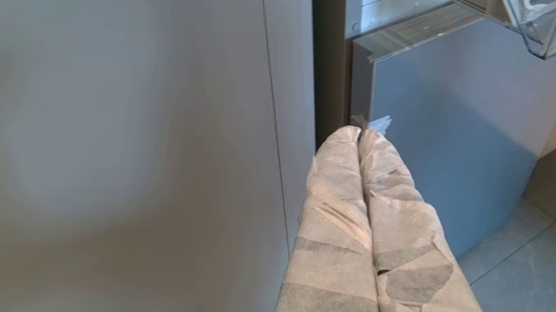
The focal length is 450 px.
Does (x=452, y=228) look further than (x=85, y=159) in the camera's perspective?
Yes

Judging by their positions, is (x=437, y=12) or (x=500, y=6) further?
(x=437, y=12)

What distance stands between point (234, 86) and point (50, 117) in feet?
0.679

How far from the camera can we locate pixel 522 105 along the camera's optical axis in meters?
0.874

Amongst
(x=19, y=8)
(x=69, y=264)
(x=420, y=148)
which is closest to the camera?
(x=19, y=8)

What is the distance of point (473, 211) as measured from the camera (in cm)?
105.2

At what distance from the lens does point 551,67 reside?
85.1 centimetres

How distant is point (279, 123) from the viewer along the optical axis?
0.666m

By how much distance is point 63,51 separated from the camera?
1.498 ft

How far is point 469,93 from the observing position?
2.396ft

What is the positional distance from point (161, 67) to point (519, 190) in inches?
39.85

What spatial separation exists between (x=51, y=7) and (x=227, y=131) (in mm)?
255

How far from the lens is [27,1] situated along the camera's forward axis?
41.7 centimetres

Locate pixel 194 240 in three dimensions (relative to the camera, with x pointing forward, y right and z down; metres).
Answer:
(0.718, -0.131, 0.132)

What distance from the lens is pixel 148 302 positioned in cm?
74.7

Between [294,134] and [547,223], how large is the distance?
0.995 metres

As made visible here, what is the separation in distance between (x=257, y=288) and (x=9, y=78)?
1.968 ft

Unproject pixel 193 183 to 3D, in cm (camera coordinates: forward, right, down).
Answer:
(64.5, -11.8, 3.7)

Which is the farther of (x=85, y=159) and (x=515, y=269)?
(x=515, y=269)

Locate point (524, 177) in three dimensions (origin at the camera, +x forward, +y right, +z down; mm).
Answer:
(1126, 633, 55)

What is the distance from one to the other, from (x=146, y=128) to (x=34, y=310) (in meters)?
0.302

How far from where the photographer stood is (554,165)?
1438 mm

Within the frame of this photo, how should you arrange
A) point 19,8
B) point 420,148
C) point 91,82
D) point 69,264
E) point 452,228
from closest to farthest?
1. point 19,8
2. point 91,82
3. point 69,264
4. point 420,148
5. point 452,228
